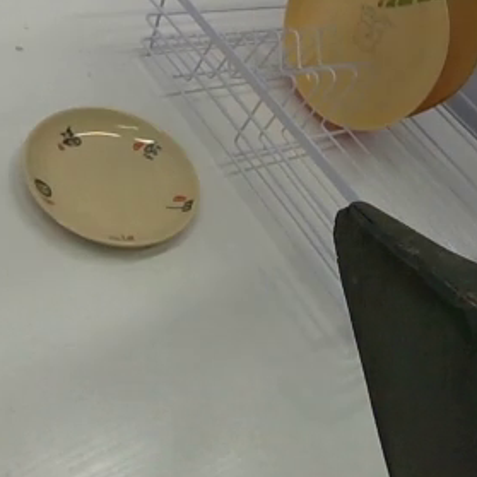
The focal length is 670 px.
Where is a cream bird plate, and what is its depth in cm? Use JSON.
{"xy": [106, 173], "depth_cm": 56.4}
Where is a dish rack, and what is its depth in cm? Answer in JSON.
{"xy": [471, 171], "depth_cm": 76.8}
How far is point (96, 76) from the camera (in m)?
0.655
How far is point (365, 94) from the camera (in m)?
0.690
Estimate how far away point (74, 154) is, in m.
0.566
